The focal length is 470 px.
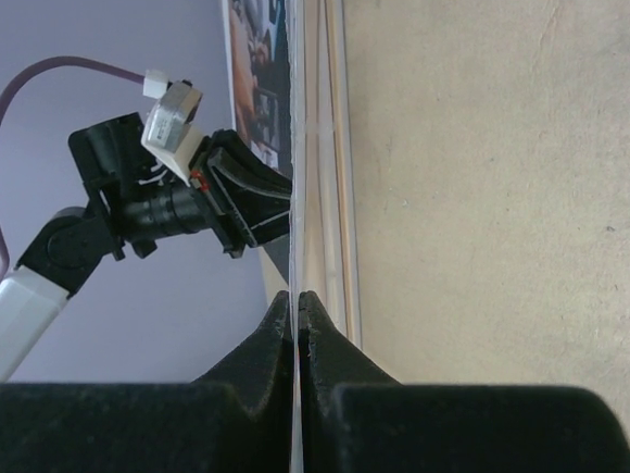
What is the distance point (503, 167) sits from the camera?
0.787 ft

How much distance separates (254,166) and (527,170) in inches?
10.19

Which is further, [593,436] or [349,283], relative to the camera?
[349,283]

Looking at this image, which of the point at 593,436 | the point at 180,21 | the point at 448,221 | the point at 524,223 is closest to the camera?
the point at 593,436

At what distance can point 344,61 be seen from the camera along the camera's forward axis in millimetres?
376

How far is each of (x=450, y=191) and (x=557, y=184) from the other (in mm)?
77

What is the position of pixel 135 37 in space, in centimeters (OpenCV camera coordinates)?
(-28.4, -31.3, 74.2)

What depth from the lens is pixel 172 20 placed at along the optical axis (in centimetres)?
75.9

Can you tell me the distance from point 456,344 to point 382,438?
11.52 inches

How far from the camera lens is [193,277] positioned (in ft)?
2.65

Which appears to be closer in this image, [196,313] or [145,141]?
[145,141]

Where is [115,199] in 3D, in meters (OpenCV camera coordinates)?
(-0.187, -0.034, 0.436)

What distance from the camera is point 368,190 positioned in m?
0.38

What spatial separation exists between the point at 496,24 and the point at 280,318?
0.622ft

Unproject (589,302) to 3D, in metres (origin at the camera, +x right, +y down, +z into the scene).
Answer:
(0.119, 0.029, 0.206)

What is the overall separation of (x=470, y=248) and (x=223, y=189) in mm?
224

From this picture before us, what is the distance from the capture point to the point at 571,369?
0.22 meters

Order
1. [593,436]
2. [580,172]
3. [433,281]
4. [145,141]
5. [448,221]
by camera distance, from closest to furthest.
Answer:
[593,436] → [580,172] → [448,221] → [433,281] → [145,141]

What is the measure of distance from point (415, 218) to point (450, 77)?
0.10 meters

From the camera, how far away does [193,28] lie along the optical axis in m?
0.77

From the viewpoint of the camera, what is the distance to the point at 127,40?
739mm

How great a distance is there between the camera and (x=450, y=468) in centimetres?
3.0

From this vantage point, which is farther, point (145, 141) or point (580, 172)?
point (145, 141)
